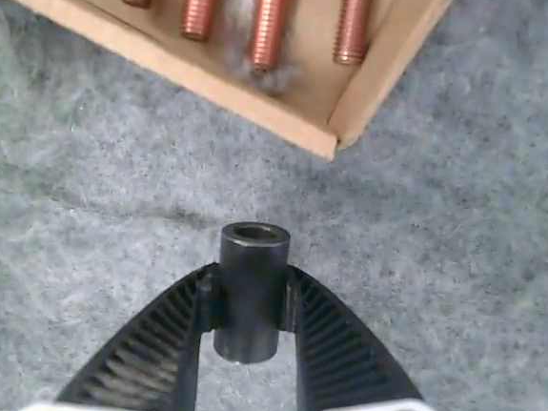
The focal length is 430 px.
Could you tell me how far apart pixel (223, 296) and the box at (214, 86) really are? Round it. 2 inches
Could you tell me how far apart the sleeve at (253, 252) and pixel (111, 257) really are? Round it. 3 inches
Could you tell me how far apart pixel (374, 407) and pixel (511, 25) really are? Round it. 5 inches
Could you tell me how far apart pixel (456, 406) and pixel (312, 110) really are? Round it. 5 inches
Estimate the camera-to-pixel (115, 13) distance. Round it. 6 inches
